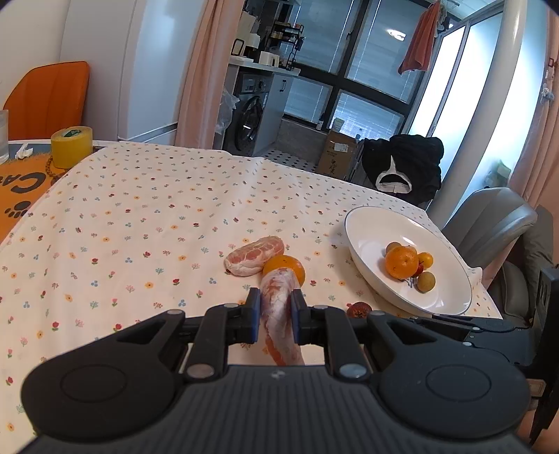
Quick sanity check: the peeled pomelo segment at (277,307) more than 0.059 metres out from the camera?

yes

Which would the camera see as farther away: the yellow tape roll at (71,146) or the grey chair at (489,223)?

grey chair

